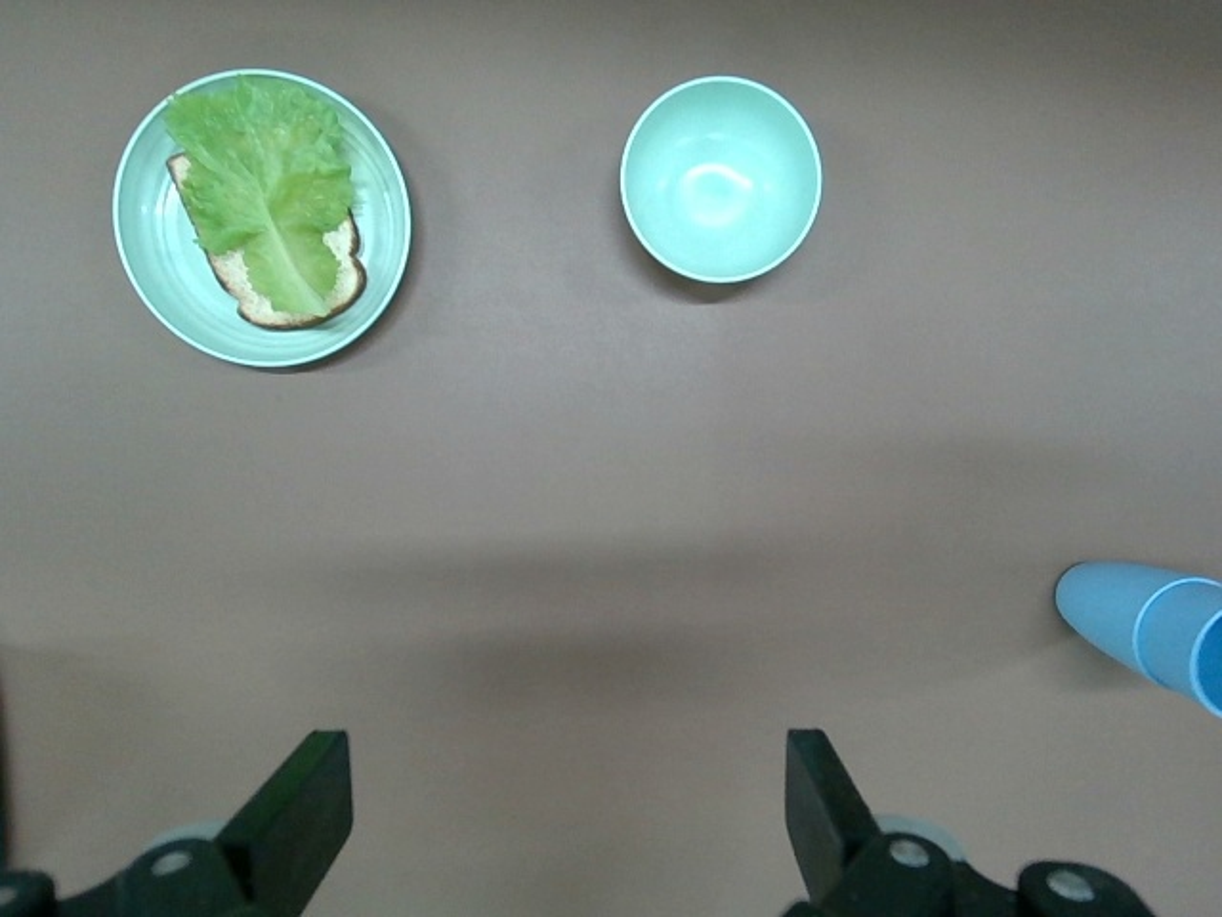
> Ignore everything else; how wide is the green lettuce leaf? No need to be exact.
roughly 11 cm
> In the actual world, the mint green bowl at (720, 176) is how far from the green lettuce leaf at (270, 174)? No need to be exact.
roughly 31 cm
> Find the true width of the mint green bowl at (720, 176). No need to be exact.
roughly 13 cm
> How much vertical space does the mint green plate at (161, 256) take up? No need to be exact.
roughly 2 cm
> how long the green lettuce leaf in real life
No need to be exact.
roughly 16 cm
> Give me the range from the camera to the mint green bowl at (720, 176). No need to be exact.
roughly 53 cm
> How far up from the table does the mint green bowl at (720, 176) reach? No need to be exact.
roughly 5 cm
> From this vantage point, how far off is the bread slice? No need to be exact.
roughly 50 cm
